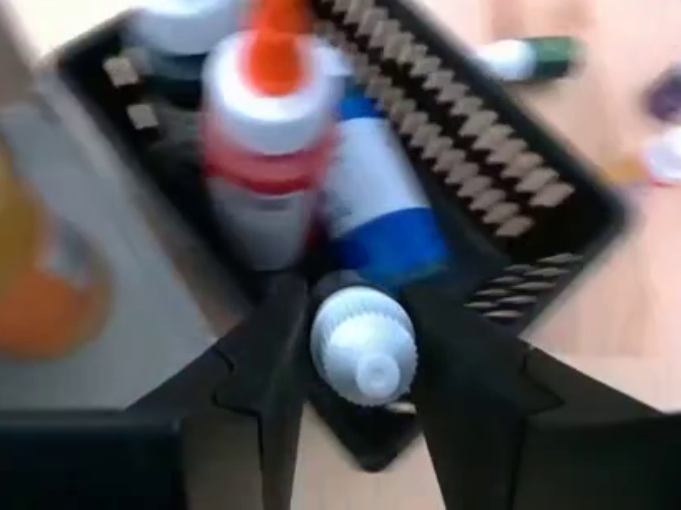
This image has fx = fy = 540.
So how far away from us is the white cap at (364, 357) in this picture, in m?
around 0.080 metres
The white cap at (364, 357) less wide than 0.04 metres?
yes
